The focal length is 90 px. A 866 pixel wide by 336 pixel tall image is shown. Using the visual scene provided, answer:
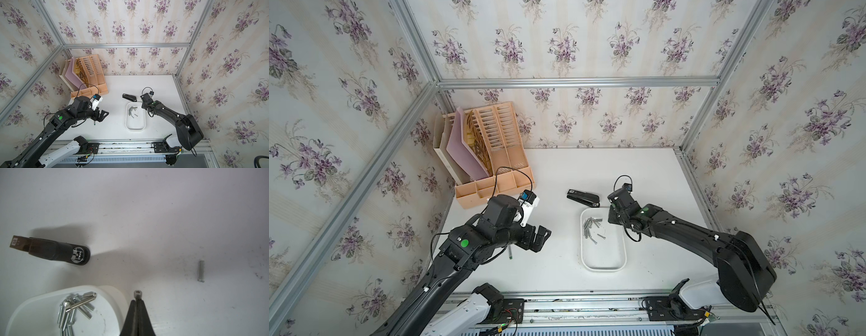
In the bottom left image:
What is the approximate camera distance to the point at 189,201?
0.17 m

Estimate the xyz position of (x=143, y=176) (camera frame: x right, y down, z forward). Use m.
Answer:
(0.019, -0.145, 0.193)

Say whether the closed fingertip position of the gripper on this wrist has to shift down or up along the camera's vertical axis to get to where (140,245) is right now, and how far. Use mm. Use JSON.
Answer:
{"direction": "up", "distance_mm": 61}

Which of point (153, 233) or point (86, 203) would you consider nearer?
point (153, 233)

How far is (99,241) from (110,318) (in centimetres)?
13.4

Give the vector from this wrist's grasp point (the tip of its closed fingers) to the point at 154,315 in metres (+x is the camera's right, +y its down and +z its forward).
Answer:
(0.032, 0.049, 0.062)

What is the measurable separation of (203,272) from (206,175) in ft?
0.55

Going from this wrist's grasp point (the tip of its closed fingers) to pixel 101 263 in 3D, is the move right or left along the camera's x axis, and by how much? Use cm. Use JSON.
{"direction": "left", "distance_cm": 6.5}

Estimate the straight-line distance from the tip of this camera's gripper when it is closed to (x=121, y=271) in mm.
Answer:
85

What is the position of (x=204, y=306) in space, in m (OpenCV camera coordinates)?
(0.111, 0.080, 0.148)

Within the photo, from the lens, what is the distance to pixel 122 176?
0.659ft

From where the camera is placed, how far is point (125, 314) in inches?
4.58

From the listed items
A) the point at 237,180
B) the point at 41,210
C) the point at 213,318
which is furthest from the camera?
the point at 41,210

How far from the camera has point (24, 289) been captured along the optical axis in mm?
203

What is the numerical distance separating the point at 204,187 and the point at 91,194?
0.735ft

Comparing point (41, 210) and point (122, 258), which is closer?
point (122, 258)

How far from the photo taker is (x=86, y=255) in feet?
0.59

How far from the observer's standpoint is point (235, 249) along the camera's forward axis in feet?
0.50

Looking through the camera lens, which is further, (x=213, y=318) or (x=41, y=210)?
(x=41, y=210)

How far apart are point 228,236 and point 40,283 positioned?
14.43 inches

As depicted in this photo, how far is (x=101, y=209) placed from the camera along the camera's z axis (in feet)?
0.65

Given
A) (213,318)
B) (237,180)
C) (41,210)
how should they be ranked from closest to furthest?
(213,318) → (237,180) → (41,210)

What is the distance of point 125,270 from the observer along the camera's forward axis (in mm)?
173

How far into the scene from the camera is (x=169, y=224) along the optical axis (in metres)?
0.17

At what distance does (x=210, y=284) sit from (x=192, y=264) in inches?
1.52

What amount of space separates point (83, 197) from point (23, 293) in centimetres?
23.4

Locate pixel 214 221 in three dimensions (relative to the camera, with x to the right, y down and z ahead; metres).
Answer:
(0.138, -0.049, 0.162)
